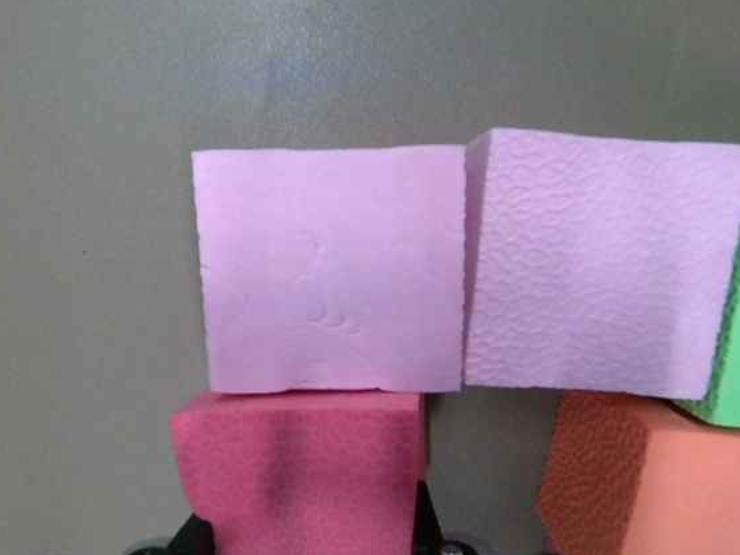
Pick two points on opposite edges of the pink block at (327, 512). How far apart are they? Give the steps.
Actual span ≈ 5.3 cm
Edge pixels: (196, 512), (412, 512)
Span in pixels = 412 − 196 = 216 px
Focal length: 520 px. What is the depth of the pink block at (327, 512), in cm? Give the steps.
Distance from the camera = focal length × actual span ÷ span in pixels = 520 × 5.3 ÷ 216 = 12.8 cm
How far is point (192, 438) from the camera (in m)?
0.122
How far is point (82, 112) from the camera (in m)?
0.175
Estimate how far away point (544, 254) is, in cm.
11.8
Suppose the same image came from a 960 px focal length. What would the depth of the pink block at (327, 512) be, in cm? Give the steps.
Distance from the camera = focal length × actual span ÷ span in pixels = 960 × 5.3 ÷ 216 = 23.6 cm
